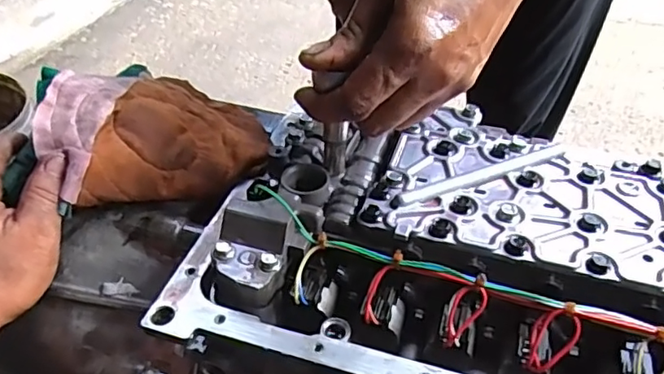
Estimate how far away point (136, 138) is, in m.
0.384
